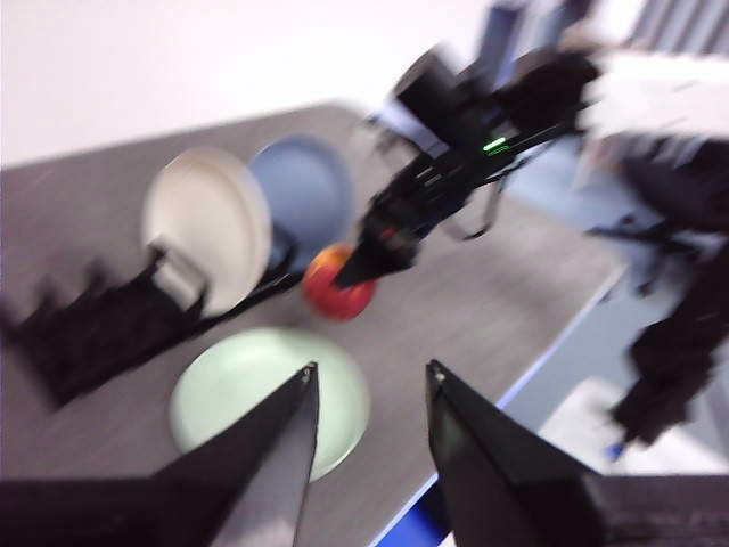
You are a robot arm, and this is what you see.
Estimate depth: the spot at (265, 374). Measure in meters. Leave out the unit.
0.610
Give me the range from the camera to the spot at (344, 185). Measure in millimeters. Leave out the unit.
690
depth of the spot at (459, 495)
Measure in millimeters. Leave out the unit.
103
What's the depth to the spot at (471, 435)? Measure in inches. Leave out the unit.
3.7
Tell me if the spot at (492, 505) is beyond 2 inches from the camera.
Yep.
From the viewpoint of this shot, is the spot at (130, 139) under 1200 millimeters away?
Yep.
